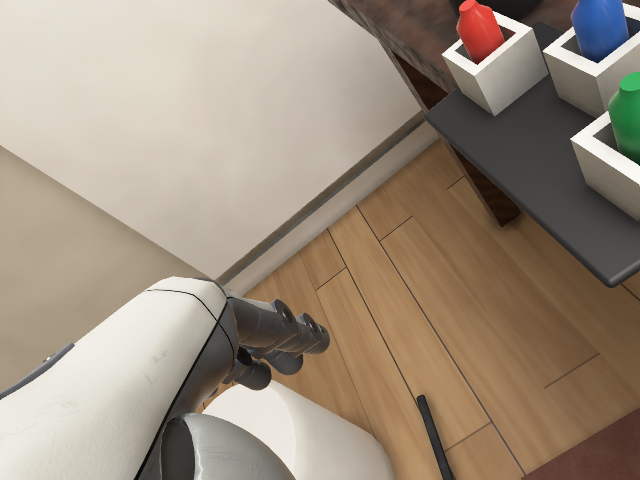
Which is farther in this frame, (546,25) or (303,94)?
(303,94)

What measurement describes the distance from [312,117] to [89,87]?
559 mm

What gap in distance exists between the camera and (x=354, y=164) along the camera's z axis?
4.764 feet

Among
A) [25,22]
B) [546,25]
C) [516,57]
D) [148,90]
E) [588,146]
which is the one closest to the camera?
[588,146]

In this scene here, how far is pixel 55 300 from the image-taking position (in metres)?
1.534

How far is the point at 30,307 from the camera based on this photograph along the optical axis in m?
1.523

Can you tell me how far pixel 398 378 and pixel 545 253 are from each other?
18.53 inches

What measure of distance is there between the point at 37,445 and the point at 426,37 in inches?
21.81

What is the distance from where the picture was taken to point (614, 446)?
85.7 centimetres

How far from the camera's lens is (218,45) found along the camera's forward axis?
1.126 metres

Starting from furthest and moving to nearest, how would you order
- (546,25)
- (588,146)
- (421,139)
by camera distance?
(421,139)
(546,25)
(588,146)

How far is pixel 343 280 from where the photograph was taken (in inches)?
58.19

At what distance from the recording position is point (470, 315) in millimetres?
1164

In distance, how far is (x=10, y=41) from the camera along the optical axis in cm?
100.0

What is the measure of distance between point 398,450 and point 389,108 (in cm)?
91.1

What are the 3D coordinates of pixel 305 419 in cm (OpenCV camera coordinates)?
(-2.7, 33.2, 87.4)

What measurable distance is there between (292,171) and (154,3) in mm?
560

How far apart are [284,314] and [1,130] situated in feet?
3.970

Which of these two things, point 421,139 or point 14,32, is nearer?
point 14,32

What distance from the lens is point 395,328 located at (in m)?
1.272

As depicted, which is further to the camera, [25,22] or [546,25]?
[25,22]

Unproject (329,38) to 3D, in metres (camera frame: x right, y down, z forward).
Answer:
(0.024, -0.510, 1.193)

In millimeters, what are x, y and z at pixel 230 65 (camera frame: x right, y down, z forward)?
(-221, -430, 1163)
